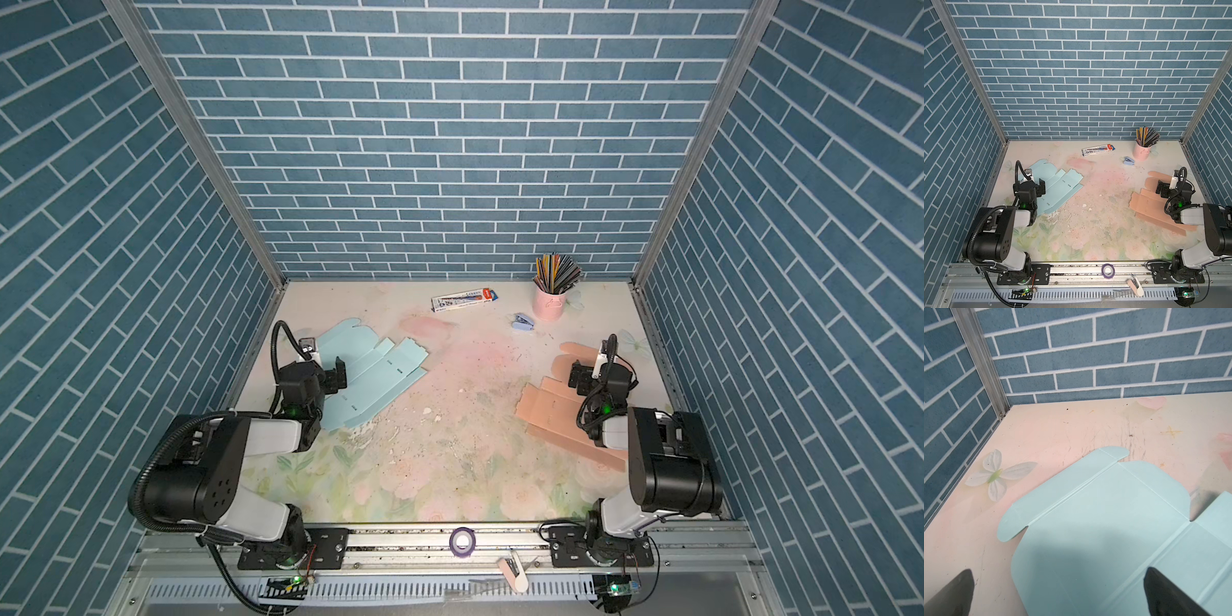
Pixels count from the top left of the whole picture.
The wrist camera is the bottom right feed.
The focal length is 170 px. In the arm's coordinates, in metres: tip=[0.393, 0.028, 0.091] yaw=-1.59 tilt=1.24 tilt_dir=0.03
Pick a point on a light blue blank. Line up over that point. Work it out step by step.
Light blue blank: pixel (1110, 533)
Going straight down, the gripper lands at: (1069, 608)
Gap right in the picture ≈ 0.049 m
Gap up in the picture ≈ 0.061 m
Picture right, in the arm's axes = (cos(yaw), sin(yaw)) = (cos(-1.59), sin(-1.59)) = (-0.019, -1.000)
Picture up, in the arm's axes = (-sin(yaw), cos(yaw)) = (1.000, -0.019)
Move = gap right × picture right + gap up × picture up = 0.049 × (-0.019, -1.000) + 0.061 × (1.000, -0.019) = (0.060, -0.050) m
Goal = tip + move = (0.393, 0.028) + (0.060, -0.050) = (0.453, -0.022) m
Length of the move = √(0.060² + (-0.050)²) = 0.078 m
Lined up to begin with (within 0.02 m)? 0.078 ≥ 0.02, so no
